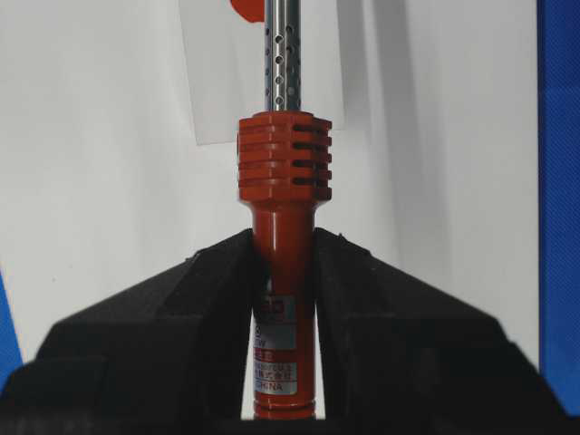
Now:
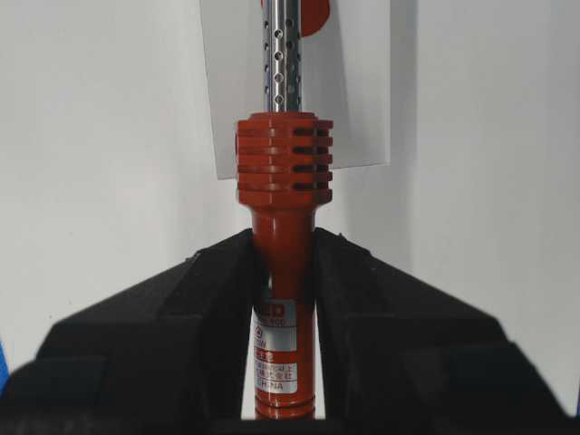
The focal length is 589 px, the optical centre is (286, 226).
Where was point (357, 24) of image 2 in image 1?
[311, 12]
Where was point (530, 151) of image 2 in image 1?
[471, 124]
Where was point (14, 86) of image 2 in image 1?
[27, 75]
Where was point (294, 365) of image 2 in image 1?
moved
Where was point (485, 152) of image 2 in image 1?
[431, 125]
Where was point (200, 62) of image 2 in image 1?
[183, 51]
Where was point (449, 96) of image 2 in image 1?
[397, 77]
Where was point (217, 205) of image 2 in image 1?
[200, 176]
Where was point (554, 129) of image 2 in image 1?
[490, 104]
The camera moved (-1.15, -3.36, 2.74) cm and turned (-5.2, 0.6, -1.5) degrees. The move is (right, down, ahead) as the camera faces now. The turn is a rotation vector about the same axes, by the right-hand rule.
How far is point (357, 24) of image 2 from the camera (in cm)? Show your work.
Same point in image 1: (311, 12)
Lens distortion: small
Without the rotation = (311, 12) rotated by (5.2, -0.6, 1.5) degrees = (312, -50)
Disparity in y = -50 - 24 = -74 px
Pixels from centre = -50 - 226 = -276 px
Depth = (focal length * move down - pixels from centre * move ahead) / disparity = (589 * (-3.36) - (-276) * 2.74) / (-74) = (-1979.04 - (-756.24)) / (-74) = -1222.8 / (-74) = 16.5 cm
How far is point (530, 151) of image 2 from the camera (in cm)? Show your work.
Same point in image 1: (471, 124)
Lens distortion: small
Without the rotation = (471, 124) rotated by (5.2, -0.6, 1.5) degrees = (471, 73)
Disparity in y = 73 - 151 = -78 px
Pixels from centre = 73 - 226 = -153 px
Depth = (focal length * move down - pixels from centre * move ahead) / disparity = (589 * (-3.36) - (-153) * 2.74) / (-78) = (-1979.04 - (-419.22)) / (-78) = -1559.82 / (-78) = 20.0 cm
